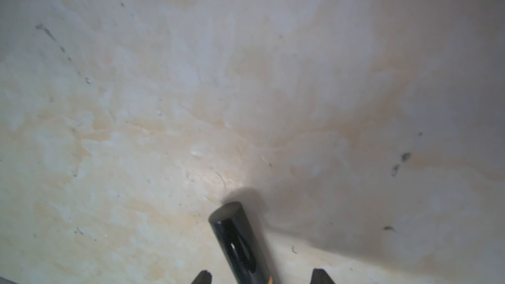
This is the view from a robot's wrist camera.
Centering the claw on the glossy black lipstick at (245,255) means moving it 0.01 meters to the left and 0.01 meters up.
